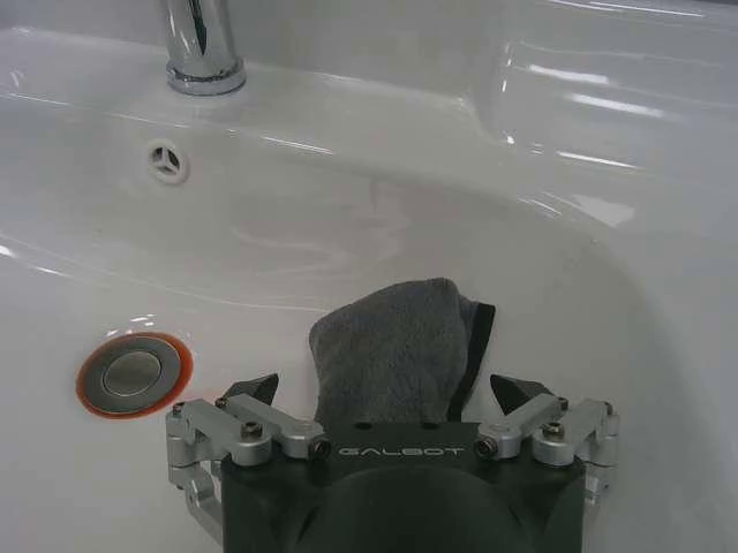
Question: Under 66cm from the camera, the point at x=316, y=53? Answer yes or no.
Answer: yes

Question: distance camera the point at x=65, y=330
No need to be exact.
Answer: 30cm

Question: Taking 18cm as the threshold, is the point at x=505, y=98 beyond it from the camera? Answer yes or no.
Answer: yes

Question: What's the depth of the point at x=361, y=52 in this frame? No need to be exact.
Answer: 31cm

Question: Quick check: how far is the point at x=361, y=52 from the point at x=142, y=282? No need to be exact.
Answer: 22cm

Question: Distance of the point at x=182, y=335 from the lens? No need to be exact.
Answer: 30cm

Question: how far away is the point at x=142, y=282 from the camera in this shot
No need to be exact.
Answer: 32cm

